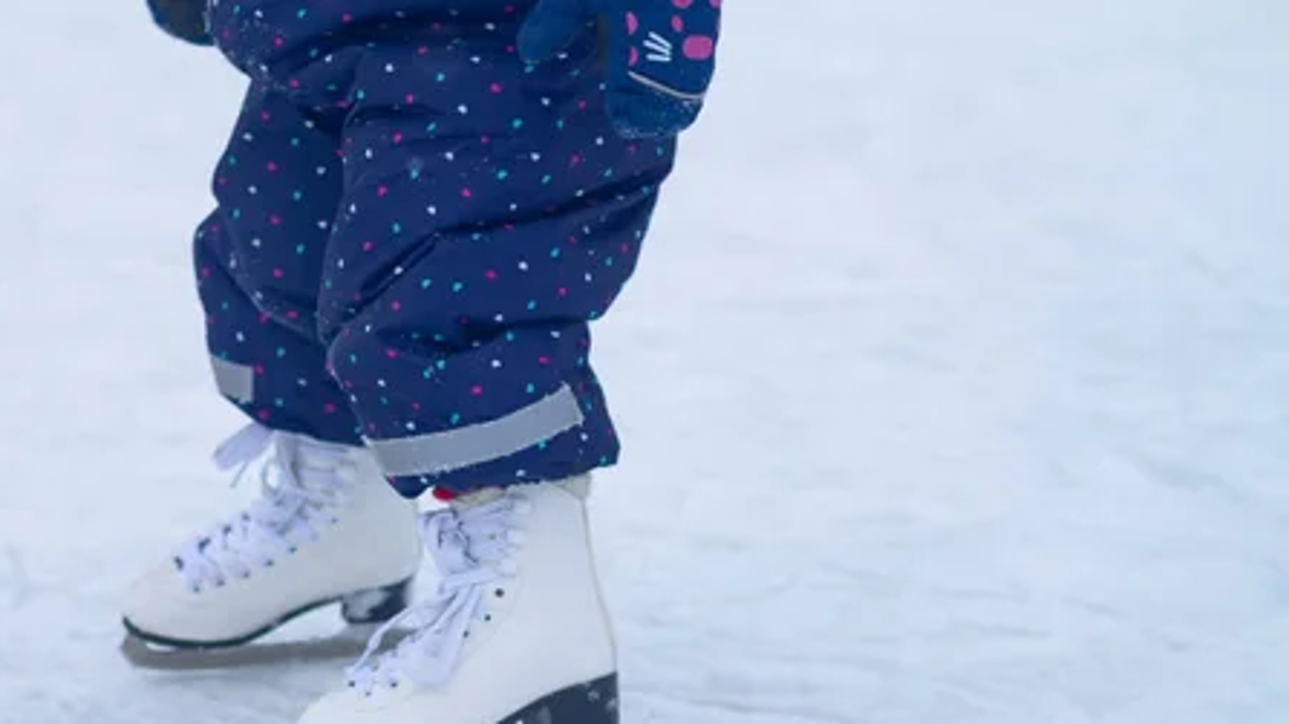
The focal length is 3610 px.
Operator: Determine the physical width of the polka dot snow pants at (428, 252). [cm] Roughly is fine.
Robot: The polka dot snow pants at (428, 252): about 25 centimeters.
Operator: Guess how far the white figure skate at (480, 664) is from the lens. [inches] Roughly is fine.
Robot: 79 inches, roughly.
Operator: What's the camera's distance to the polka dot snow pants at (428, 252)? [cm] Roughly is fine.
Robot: Somewhere near 193 centimeters.
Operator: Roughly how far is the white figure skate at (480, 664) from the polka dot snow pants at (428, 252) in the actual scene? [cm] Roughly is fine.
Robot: The distance is about 24 centimeters.
